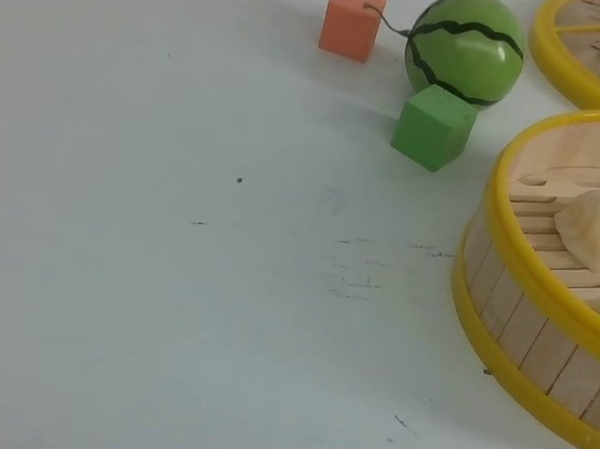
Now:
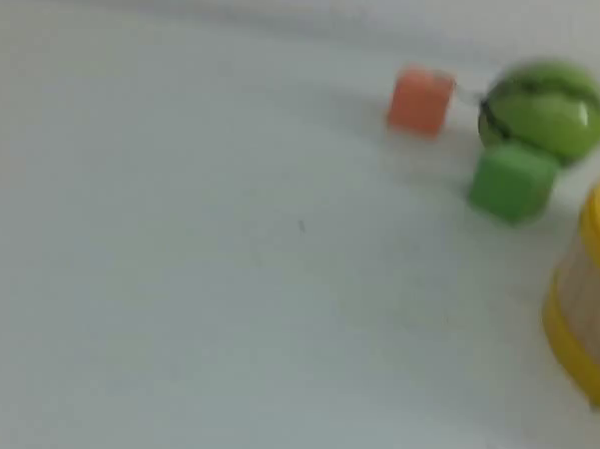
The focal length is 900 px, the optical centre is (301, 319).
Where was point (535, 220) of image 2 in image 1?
[454, 160]
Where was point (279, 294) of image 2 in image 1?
[214, 261]
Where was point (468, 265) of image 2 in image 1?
[387, 219]
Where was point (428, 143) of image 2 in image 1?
[358, 67]
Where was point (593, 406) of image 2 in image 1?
[484, 369]
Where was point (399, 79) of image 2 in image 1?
[331, 2]
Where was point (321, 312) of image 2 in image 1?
[253, 280]
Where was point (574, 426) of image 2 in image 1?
[467, 390]
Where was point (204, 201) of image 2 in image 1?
[141, 153]
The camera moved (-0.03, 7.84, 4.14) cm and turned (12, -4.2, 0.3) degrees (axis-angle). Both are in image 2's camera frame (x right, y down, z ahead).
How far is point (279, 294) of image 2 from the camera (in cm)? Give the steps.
Same point in image 1: (214, 261)
Lens distortion: small
Without the rotation = (214, 261) rotated by (-12, 4.2, -0.3) degrees = (280, 451)
Disparity in y = 451 - 294 = 157 px
Pixels from centre = 451 - 319 = 132 px
Depth = (focal length · move down - pixels from centre · move ahead) / disparity = (900 · 7.84 - 132 · 4.14) / 157 = (7056 - 546.48) / 157 = 6509.52 / 157 = 41.5 cm
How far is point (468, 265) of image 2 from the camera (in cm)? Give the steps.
Same point in image 1: (387, 219)
Lens distortion: small
Without the rotation = (387, 219) rotated by (-12, 4.2, -0.3) degrees = (454, 408)
Disparity in y = 408 - 265 = 143 px
Pixels from centre = 408 - 319 = 89 px
Depth = (focal length · move down - pixels from centre · move ahead) / disparity = (900 · 7.84 - 89 · 4.14) / 143 = (7056 - 368.46) / 143 = 6687.54 / 143 = 46.8 cm
